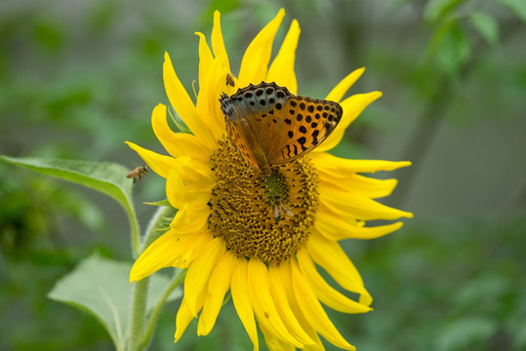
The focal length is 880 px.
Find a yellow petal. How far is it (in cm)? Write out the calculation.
Position in the image: (354, 164)
Edge pixels: (312, 161), (410, 165)
Span in the image = √((410 − 312)² + (165 − 161)²) = 98 px
Physical span ≈ 5.6 cm
Distance = focal length × physical span / span in the image = 880 × 5.6 / 98 = 50.3 cm
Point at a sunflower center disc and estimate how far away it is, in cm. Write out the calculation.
Position in the image: (262, 206)
Edge pixels: (210, 160), (306, 237)
Span in the image = √((306 − 210)² + (237 − 160)²) = 123 px
Physical span ≈ 6.8 cm
Distance = focal length × physical span / span in the image = 880 × 6.8 / 123 = 48.7 cm
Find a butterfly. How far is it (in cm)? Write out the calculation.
Position in the image: (276, 124)
Edge pixels: (225, 123), (337, 125)
Span in the image = √((337 − 225)² + (125 − 123)²) = 112 px
Physical span ≈ 5.7 cm
Distance = focal length × physical span / span in the image = 880 × 5.7 / 112 = 44.8 cm
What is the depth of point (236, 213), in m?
0.475
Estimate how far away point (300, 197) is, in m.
0.497
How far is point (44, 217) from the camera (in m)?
0.659
